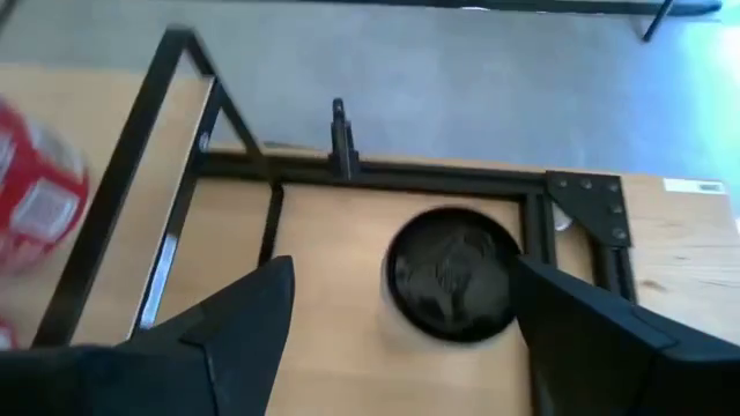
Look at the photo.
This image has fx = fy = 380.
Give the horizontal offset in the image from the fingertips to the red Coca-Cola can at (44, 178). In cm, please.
Left 13.3 centimetres
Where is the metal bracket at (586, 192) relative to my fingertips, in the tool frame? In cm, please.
Right 17.0 centimetres, then down 4.2 centimetres, then forward 19.9 centimetres
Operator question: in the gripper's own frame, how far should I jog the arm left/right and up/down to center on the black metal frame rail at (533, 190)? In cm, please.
Right 12.7 centimetres, then down 4.2 centimetres
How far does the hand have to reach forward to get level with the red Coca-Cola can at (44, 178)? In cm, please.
About 3.9 centimetres
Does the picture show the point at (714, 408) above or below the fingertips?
Below
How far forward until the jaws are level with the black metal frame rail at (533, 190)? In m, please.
About 0.204 metres
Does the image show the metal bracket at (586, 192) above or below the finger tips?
Above
